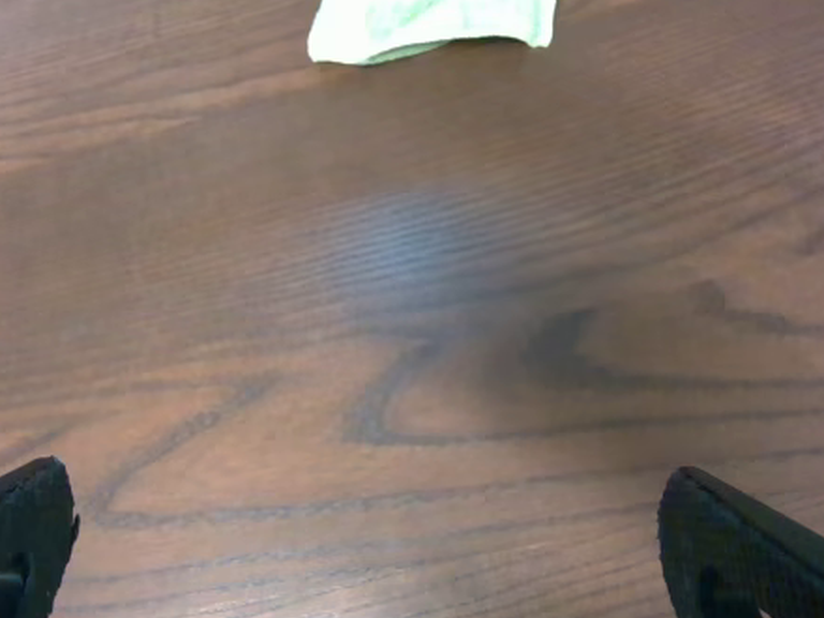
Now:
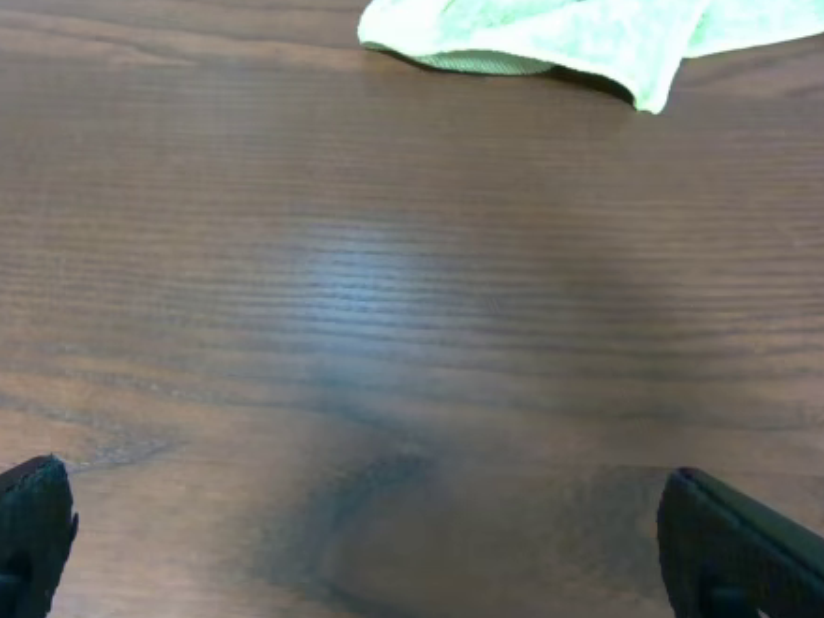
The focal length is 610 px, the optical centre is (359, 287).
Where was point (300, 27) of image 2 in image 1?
[266, 61]
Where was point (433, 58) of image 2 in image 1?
[368, 60]
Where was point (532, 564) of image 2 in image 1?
[511, 389]
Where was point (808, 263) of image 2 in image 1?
[674, 132]
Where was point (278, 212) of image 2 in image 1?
[292, 211]
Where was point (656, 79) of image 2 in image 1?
[539, 20]
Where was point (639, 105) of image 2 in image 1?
[532, 44]
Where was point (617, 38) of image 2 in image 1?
[498, 1]
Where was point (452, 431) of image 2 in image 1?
[444, 324]
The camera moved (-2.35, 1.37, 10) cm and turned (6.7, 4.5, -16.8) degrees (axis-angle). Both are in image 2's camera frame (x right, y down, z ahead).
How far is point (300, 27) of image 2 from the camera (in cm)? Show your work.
In image 1: (266, 61)
Lens distortion: small
With the camera's turn undone = (266, 61) rotated by (-6.7, -4.5, 16.8) degrees = (279, 113)
Disparity in y = 113 - 27 = 86 px
Pixels from centre = 113 - 287 = -174 px
Depth = (focal length · move down - pixels from centre · move ahead) / disparity = (610 · 1.37 - (-174) · 10) / 86 = (835.7 - (-1740)) / 86 = 2575.7 / 86 = 29.9 cm
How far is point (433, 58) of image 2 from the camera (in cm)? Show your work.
In image 1: (368, 60)
Lens distortion: small
With the camera's turn undone = (368, 60) rotated by (-6.7, -4.5, 16.8) degrees = (374, 142)
Disparity in y = 142 - 58 = 84 px
Pixels from centre = 142 - 287 = -145 px
Depth = (focal length · move down - pixels from centre · move ahead) / disparity = (610 · 1.37 - (-145) · 10) / 84 = (835.7 - (-1450)) / 84 = 2285.7 / 84 = 27.2 cm
